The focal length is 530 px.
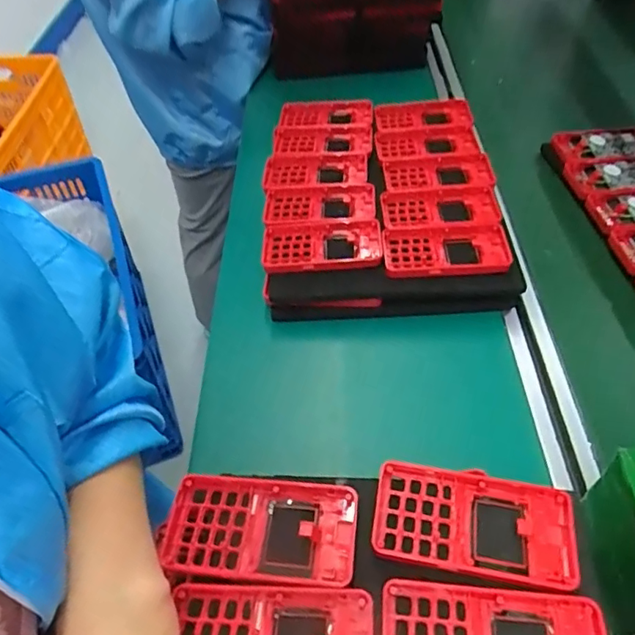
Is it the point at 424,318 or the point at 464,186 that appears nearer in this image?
the point at 424,318

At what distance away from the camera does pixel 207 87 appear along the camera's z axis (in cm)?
87.7

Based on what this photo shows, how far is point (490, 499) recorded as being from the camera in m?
0.359

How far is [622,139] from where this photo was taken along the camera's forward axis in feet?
2.508

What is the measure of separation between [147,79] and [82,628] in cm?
79.4

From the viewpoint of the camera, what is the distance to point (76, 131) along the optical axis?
2.128 meters

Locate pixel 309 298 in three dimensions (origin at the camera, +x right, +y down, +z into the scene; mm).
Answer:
(-8, -19, 543)

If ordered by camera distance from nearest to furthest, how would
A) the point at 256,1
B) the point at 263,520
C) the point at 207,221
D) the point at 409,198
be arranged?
the point at 263,520, the point at 409,198, the point at 256,1, the point at 207,221

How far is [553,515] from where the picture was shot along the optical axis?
0.350 meters

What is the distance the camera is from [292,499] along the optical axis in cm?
36.3

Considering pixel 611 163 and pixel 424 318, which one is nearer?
pixel 424 318

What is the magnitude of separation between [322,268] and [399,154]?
0.232 metres

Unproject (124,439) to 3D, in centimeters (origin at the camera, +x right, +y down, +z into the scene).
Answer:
(-13.6, 8.6, 37.6)

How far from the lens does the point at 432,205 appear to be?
60.7 cm

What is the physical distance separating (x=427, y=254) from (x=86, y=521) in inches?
15.34

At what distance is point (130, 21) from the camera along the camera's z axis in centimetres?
70.3

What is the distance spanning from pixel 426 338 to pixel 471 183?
20.3 cm

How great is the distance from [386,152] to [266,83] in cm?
33.1

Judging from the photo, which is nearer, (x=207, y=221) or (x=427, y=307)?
(x=427, y=307)

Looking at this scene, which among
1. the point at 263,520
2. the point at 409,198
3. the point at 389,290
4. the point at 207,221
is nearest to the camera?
the point at 263,520

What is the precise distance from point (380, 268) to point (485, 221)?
133mm

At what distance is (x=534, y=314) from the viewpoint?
0.542 m

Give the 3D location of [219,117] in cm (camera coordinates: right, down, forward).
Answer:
(-16.6, -33.9, 90.4)
